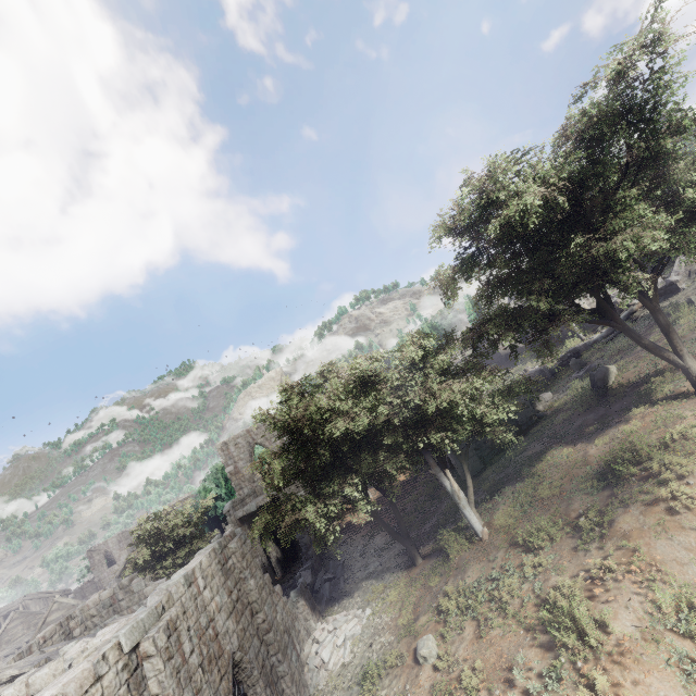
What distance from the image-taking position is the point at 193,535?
27.7 m

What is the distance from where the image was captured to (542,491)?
43.7ft

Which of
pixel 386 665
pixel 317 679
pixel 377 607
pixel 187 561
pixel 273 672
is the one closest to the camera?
pixel 386 665

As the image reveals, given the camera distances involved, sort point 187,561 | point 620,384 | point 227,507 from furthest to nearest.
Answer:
point 187,561, point 227,507, point 620,384

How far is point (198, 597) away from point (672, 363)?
59.1 feet

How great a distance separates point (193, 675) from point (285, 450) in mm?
7401

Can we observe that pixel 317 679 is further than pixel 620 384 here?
No

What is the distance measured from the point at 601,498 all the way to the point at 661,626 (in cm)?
457

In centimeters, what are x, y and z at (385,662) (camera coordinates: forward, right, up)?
(1148, 124, -1038)

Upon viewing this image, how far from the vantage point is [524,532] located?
1222 centimetres

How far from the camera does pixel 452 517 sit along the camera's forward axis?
57.8 feet

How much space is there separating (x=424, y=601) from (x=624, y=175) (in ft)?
54.9

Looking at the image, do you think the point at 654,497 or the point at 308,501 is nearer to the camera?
the point at 654,497

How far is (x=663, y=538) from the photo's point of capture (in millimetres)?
8586

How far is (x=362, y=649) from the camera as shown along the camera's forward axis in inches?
513

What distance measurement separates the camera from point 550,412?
20.8 metres

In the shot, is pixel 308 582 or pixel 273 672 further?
pixel 308 582

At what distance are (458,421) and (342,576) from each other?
41.9ft

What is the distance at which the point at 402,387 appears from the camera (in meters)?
13.7

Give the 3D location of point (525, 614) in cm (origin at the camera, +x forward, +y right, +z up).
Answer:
(914, 467, -701)

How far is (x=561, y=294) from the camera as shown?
48.6 ft

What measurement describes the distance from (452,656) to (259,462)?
8977mm

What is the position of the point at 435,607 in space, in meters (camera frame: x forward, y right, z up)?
(12.05, 3.03, -8.98)
